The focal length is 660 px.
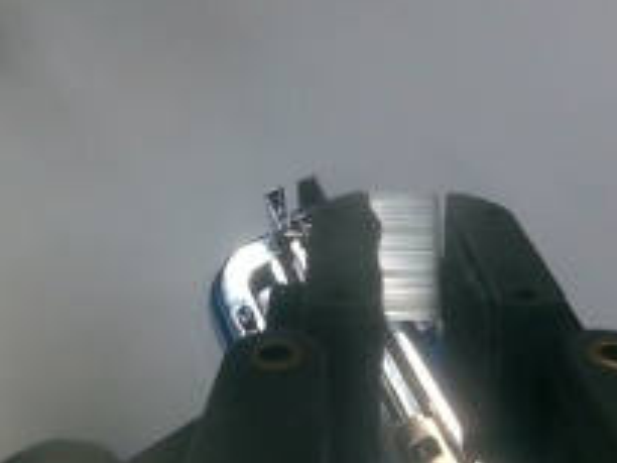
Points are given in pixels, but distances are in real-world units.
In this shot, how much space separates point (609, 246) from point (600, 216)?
0.012 m

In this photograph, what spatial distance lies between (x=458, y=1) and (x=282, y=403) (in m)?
0.247

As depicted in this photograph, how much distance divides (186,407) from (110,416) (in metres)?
0.020

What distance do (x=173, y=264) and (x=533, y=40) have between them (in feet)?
0.544

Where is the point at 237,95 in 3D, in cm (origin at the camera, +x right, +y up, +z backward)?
(-2.6, 5.1, -24.7)

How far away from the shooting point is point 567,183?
0.216 meters

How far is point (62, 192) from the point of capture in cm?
22.5

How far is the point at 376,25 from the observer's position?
0.872 feet

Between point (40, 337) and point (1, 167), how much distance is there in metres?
0.071

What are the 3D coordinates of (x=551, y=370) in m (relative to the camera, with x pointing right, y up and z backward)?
(0.027, -0.015, -0.071)

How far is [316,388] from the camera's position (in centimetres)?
6.5

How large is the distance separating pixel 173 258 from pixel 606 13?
0.202 m

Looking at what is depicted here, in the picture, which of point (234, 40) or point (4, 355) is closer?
point (4, 355)

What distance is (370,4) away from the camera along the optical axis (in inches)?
10.80

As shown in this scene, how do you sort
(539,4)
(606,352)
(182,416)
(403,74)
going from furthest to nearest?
(539,4) → (403,74) → (182,416) → (606,352)

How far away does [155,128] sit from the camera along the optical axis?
9.42 inches

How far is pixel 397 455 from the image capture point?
14.2 cm

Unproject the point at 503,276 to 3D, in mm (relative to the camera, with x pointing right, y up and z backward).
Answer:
(24, -6, -80)

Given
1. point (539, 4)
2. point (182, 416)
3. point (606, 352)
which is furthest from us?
point (539, 4)

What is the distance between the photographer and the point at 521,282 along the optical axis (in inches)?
3.10

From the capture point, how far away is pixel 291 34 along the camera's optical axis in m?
0.266

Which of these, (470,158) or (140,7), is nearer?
(470,158)
